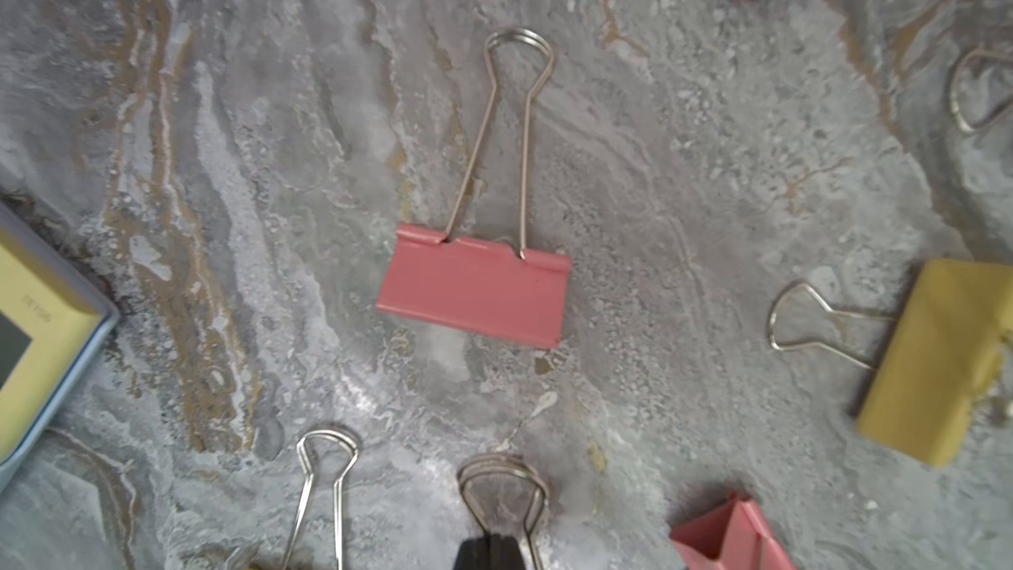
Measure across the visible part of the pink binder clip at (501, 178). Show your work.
Actual span ≈ 7.8 cm
Endpoints: (466, 330), (535, 32)
Span in pixels = sqrt((535 - 466)^2 + (330 - 32)^2) = 306 px
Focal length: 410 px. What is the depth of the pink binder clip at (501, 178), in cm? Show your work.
Distance = focal length * actual span / span in pixels = 410 * 7.8 / 306 = 10.5 cm
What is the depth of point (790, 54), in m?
0.110
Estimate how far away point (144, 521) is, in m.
0.147
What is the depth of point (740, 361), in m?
0.125
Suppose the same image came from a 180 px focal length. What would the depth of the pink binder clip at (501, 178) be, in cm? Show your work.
Distance = focal length * actual span / span in pixels = 180 * 7.8 / 306 = 4.6 cm
